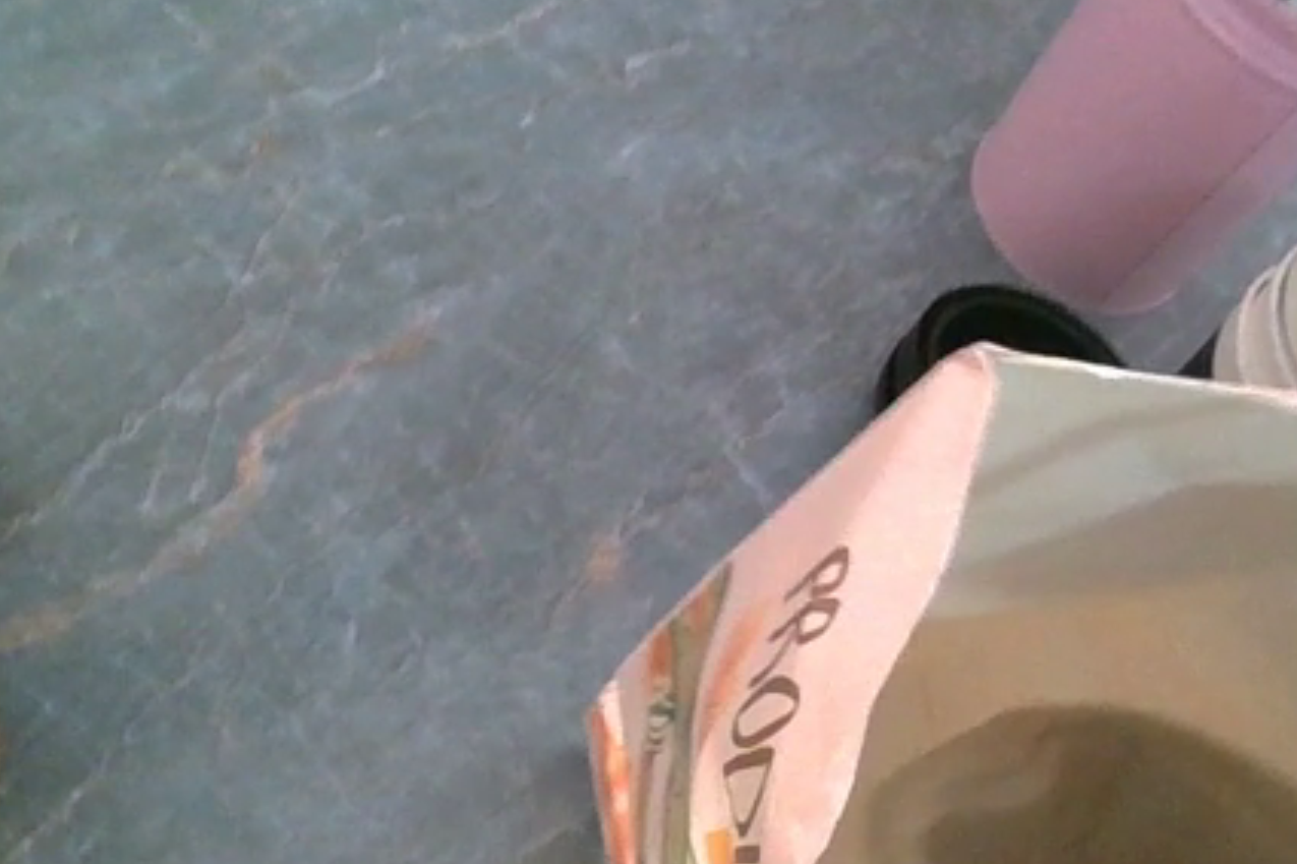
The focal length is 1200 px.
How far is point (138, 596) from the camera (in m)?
0.349
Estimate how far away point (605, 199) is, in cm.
44.8
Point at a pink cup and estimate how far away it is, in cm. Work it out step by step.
Position in the image: (1182, 96)
Edge pixels: (1068, 21), (1264, 200)
Size in pixels = √((1264 - 1068)² + (200 - 21)²) = 265 px
Real size ≈ 9.6 cm
Distance from the camera = focal length × real size / size in pixels = 1200 × 9.6 / 265 = 43.5 cm
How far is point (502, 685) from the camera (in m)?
0.371
